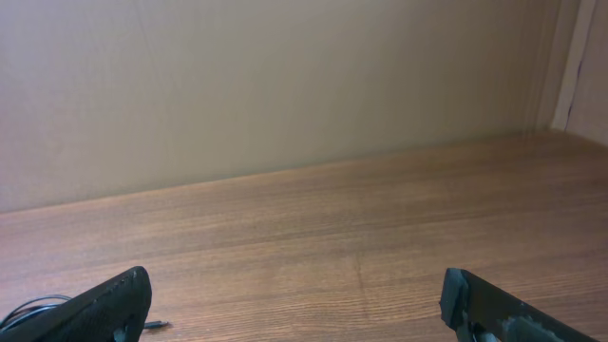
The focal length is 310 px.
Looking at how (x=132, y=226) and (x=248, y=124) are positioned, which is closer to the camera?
(x=132, y=226)

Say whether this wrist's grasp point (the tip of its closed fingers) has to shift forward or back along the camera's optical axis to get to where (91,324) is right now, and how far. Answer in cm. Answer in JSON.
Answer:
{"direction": "back", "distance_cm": 2.7}

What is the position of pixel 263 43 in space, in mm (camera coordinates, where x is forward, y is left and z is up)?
(549, 67, 226)

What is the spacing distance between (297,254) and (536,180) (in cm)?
38.2

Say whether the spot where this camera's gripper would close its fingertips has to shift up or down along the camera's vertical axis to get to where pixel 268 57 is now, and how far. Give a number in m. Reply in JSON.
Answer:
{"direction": "up", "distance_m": 0.239}

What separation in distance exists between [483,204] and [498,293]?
41.2 cm

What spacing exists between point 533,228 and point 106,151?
72.6cm

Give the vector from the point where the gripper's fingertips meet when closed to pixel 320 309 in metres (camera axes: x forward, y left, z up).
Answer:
(0.217, -0.020, -0.107)

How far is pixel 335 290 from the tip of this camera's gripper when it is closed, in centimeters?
25.7

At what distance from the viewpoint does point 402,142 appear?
0.64 m

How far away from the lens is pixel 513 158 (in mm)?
539

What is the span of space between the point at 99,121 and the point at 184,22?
0.26 meters

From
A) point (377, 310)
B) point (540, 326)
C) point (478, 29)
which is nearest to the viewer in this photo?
point (540, 326)

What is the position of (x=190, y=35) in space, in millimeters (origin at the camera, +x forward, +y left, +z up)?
(537, 194, 235)

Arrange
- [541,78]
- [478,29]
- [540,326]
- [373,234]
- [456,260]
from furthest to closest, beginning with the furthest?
[541,78]
[478,29]
[373,234]
[456,260]
[540,326]

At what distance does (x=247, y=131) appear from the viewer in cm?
61.6

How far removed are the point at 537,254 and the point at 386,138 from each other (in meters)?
0.35

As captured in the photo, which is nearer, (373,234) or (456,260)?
(456,260)

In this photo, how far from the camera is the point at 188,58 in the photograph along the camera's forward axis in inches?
21.76

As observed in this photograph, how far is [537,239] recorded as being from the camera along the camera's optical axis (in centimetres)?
35.3

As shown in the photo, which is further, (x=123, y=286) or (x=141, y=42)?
(x=141, y=42)

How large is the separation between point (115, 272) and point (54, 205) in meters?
0.36

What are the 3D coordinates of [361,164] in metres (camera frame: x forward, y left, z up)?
(0.605, -0.118, 0.010)

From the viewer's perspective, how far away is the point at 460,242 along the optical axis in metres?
0.37

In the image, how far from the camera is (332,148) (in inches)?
25.21

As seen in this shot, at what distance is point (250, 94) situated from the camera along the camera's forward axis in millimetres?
585

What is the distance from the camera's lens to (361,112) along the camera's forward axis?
0.61m
